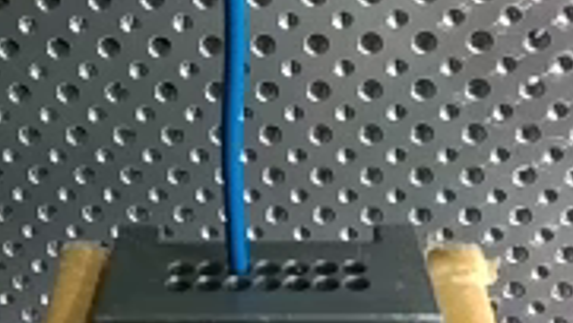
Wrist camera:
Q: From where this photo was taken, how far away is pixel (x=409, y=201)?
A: Roughly 15.5 in.
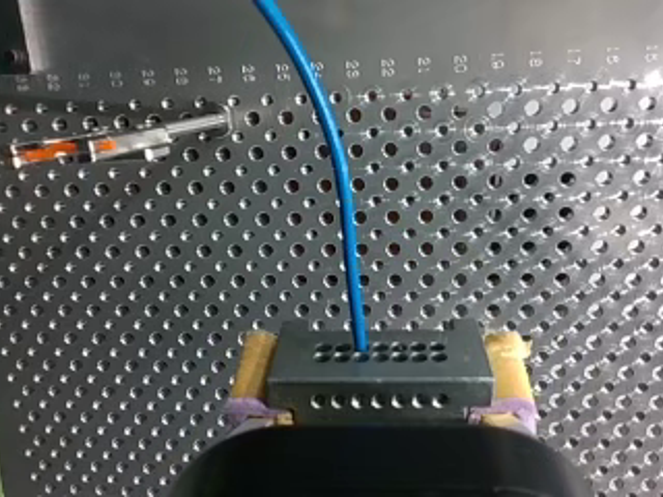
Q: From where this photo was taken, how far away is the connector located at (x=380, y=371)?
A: Roughly 4.3 in.
